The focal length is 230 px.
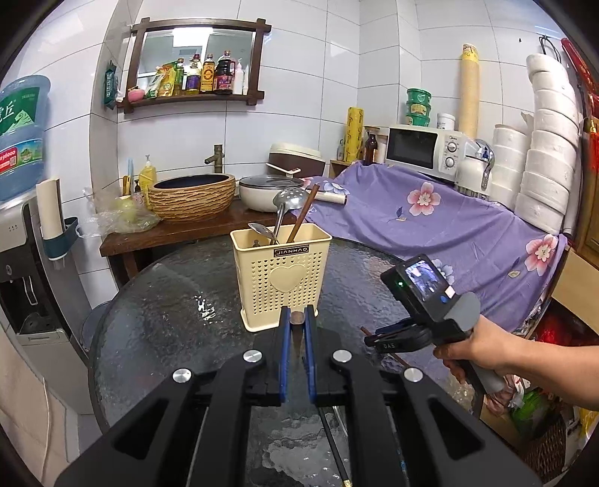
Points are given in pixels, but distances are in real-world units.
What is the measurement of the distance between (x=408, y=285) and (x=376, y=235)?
698mm

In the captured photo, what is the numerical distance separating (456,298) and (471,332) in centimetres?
4.7

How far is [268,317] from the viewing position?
0.37 meters

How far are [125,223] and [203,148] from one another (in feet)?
2.02

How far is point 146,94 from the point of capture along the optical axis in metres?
0.70

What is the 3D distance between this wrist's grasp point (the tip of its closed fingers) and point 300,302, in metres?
0.26

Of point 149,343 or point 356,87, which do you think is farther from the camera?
point 356,87

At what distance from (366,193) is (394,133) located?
0.41 meters

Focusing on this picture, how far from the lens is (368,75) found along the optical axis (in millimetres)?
1172

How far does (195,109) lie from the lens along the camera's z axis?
0.93 metres

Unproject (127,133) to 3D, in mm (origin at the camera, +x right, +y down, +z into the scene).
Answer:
(-860, -601, 795)

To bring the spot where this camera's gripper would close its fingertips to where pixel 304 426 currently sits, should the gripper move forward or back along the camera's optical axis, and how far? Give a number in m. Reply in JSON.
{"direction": "forward", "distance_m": 0.093}

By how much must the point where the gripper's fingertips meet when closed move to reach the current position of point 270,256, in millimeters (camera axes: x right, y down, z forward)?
(-39, -31, 183)

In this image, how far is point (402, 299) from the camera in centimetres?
24.3

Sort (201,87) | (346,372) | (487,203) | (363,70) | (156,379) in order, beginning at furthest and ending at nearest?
(363,70) > (201,87) > (487,203) > (156,379) > (346,372)

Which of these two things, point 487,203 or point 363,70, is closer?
point 487,203

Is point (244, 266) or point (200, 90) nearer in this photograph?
point (244, 266)

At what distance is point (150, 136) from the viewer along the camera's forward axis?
87.1cm

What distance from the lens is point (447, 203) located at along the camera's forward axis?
802mm

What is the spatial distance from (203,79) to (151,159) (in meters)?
0.48

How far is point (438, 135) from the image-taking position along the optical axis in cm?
83.9

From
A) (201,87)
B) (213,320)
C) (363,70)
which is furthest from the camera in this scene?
(363,70)

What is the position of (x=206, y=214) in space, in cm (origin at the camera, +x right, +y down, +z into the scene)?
(-35.1, -14.7, 81.4)

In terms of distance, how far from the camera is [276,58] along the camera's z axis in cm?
97.7

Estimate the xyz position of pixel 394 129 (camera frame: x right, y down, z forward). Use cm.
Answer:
(52.9, -68.8, 106.1)

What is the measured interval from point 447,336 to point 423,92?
1297 mm

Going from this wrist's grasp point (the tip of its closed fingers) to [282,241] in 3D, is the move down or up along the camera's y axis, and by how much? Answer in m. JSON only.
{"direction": "up", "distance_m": 0.055}
